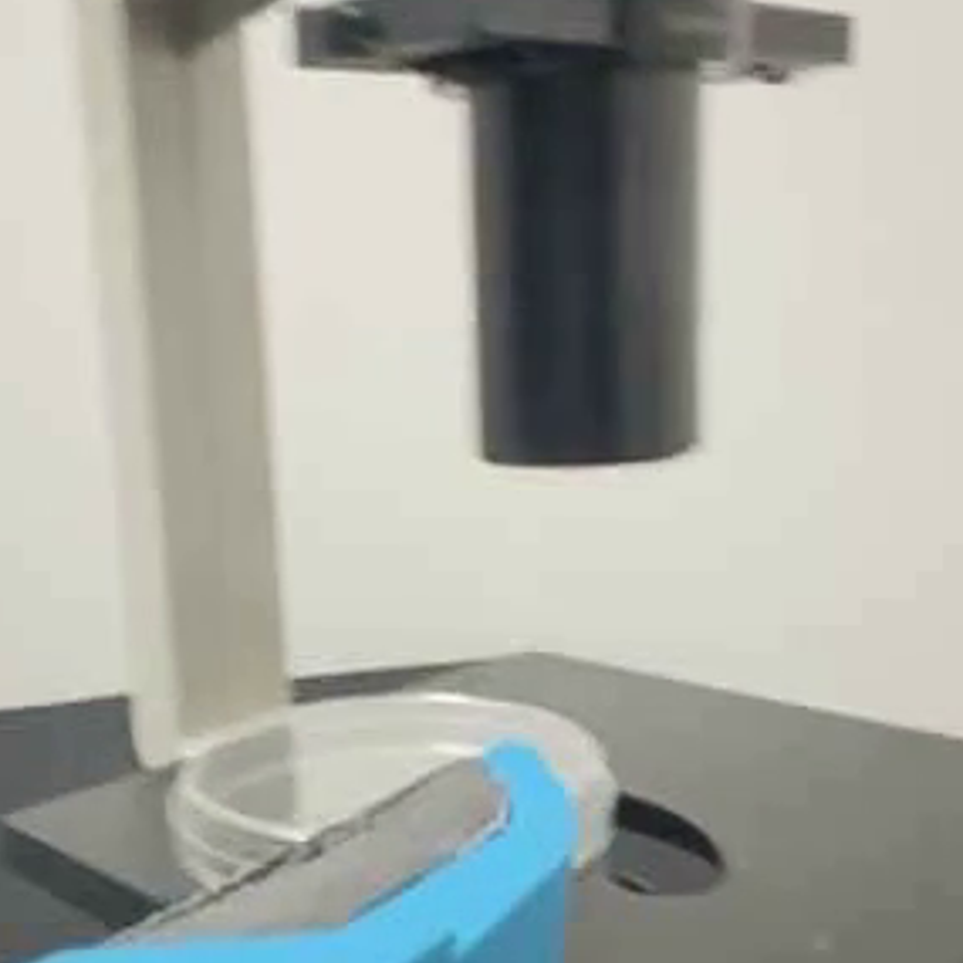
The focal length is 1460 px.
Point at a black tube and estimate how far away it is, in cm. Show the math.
Location: (586, 140)
Edge pixels: (478, 260), (697, 260)
Apparent size = 697 - 478 = 219 px
Real size ≈ 4.3 cm
Distance from the camera = focal length × real size / apparent size = 1460 × 4.3 / 219 = 28.7 cm
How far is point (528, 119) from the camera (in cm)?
28.0
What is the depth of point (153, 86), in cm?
39.8
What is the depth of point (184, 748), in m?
0.428
